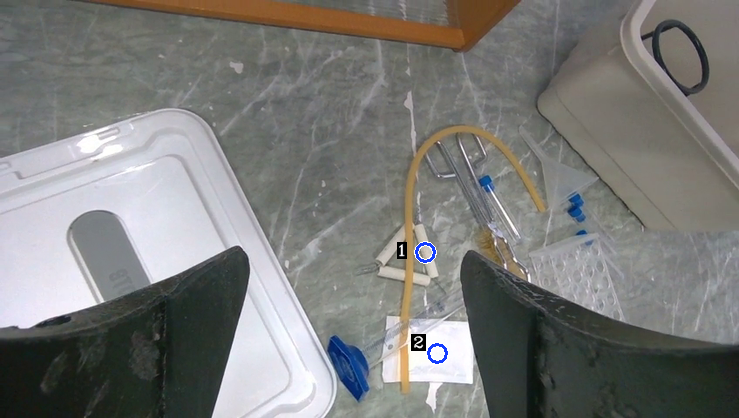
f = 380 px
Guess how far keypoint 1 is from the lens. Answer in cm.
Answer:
37.6
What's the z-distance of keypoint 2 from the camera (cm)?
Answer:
36.4
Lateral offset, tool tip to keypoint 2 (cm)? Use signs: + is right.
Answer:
7.2
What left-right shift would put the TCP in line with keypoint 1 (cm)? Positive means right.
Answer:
6.2
